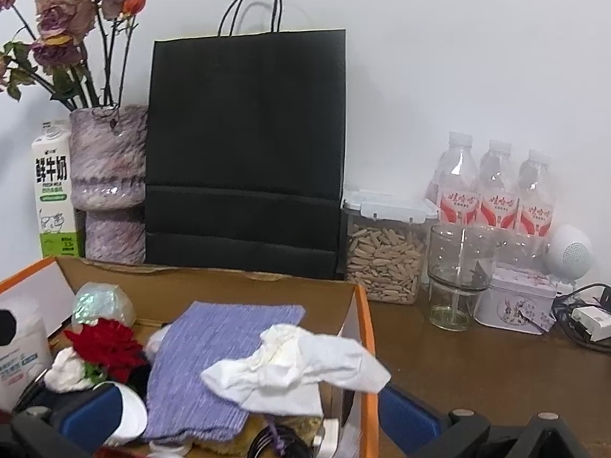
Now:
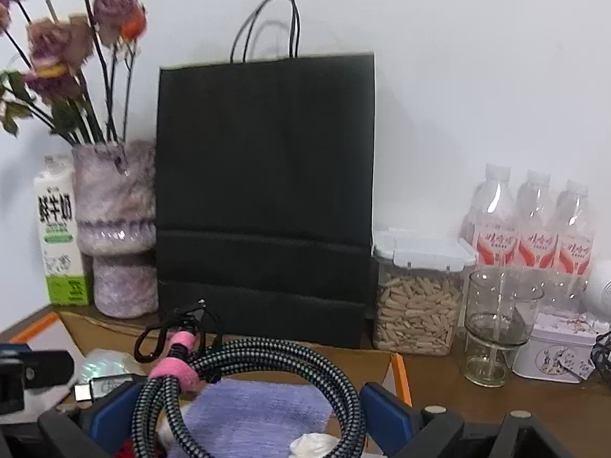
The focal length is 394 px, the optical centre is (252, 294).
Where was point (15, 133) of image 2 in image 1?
[18, 98]
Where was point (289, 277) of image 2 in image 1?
[265, 227]
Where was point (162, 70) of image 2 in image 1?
[157, 43]
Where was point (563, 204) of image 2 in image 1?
[525, 172]
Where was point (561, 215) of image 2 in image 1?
[523, 182]
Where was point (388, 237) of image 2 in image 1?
[359, 196]
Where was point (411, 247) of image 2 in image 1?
[378, 201]
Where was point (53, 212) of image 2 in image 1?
[49, 173]
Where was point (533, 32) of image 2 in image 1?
[500, 16]
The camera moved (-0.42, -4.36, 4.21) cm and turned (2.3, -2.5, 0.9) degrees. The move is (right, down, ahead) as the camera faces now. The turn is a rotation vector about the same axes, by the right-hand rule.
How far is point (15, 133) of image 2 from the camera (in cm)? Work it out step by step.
In image 1: (18, 98)
Lens distortion: too large to triangulate
Depth by eye: about 42.2 cm
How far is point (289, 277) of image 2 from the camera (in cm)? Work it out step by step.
In image 1: (265, 227)
Lens distortion: small
Without the rotation = (265, 227) rotated by (-2.3, 2.5, -0.9) degrees = (281, 243)
Disparity in y = 243 - 277 = -34 px
Pixels from centre = 243 - 294 = -51 px
Depth = (focal length * move down - pixels from centre * move ahead) / disparity = (394 * (-4.36) - (-51) * 4.21) / (-34) = (-1717.84 - (-214.71)) / (-34) = -1503.13 / (-34) = 44.2 cm
